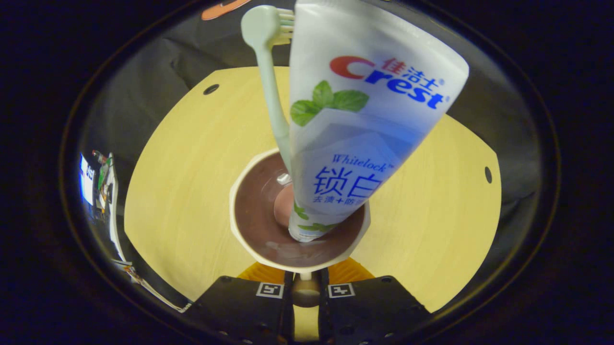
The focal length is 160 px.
camera to the surface at (255, 123) distance pls
Measure in cm.
22.9
Tell me the distance between the camera and the surface at (236, 169). Measure in cm.
20.9
Looking at this photo, is the surface at (255, 73) farther from the camera than the surface at (250, 152)? (yes/no)
Yes.
Is the surface at (380, 192) or the surface at (194, 102) the nearer one?
surface at (380, 192)
